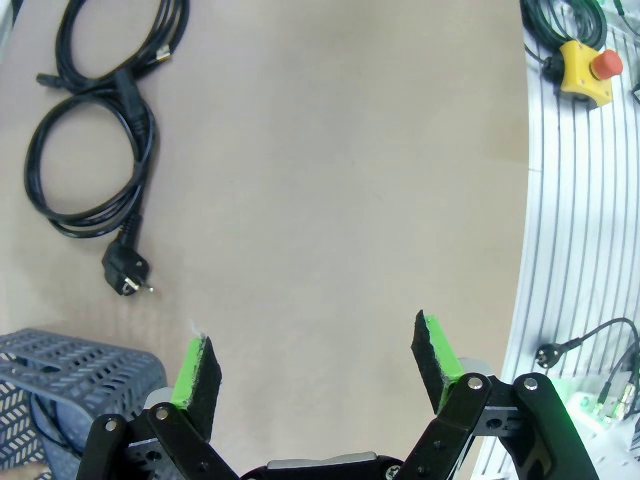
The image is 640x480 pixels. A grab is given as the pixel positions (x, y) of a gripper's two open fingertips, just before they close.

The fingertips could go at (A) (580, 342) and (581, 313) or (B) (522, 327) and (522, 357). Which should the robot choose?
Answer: A

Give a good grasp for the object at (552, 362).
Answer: [[562, 323], [564, 356]]

